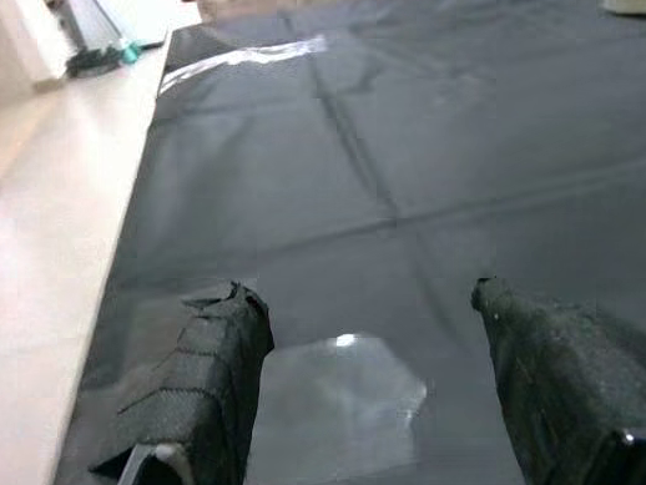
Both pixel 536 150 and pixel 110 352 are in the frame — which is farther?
pixel 536 150

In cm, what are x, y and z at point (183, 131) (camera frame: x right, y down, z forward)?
(-10.7, -8.5, 39.6)

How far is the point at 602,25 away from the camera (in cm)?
47.5

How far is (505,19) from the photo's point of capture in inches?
20.87

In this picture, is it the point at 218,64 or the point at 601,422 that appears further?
the point at 218,64

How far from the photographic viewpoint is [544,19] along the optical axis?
0.51m

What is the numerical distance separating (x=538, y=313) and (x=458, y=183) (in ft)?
0.67

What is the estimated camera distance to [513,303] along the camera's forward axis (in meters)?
0.09

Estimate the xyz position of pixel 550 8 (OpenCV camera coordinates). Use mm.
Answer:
(247, -254, 543)

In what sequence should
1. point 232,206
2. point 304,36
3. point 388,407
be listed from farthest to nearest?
1. point 304,36
2. point 232,206
3. point 388,407

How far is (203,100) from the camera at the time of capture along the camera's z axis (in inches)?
17.61

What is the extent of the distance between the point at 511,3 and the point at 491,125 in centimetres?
33.2

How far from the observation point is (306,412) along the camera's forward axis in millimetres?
168

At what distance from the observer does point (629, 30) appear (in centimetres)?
45.3

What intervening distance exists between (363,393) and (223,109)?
1.029 ft

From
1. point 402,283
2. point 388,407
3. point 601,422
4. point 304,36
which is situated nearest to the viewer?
point 601,422

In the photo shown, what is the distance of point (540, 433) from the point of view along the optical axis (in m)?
0.07

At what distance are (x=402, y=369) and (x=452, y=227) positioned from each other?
9.1 centimetres

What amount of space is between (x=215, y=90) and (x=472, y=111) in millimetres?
236

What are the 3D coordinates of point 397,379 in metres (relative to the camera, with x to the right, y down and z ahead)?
(0.026, 0.048, 0.174)

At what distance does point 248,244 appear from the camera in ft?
0.84

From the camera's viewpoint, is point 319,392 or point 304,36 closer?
point 319,392

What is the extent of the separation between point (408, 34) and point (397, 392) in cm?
45.3
